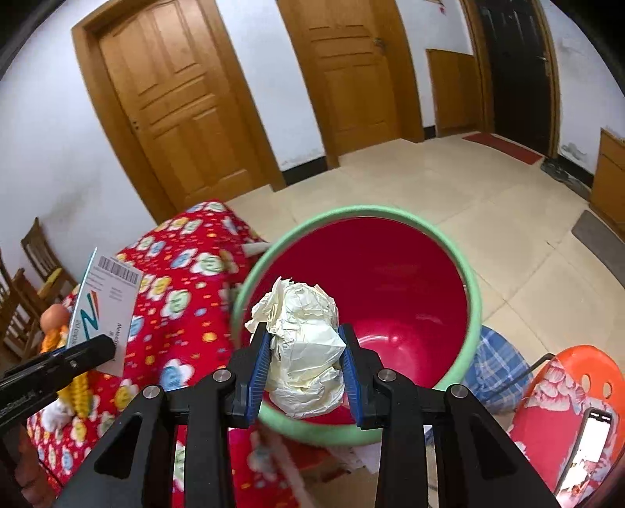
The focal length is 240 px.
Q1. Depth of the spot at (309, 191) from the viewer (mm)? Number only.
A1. 1559

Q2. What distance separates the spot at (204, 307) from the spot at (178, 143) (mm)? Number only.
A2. 1749

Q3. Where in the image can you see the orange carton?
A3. not in this picture

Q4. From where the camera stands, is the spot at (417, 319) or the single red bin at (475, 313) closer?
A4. single red bin at (475, 313)

